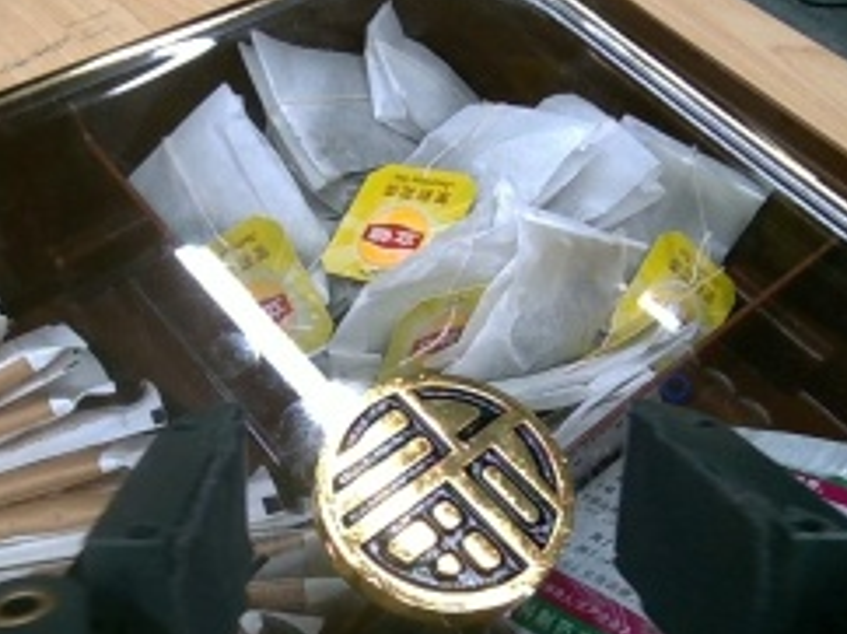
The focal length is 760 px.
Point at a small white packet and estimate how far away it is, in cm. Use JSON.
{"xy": [418, 92], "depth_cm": 19.4}
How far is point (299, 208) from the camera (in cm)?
17.0
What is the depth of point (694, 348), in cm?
14.6
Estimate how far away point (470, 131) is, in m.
0.181
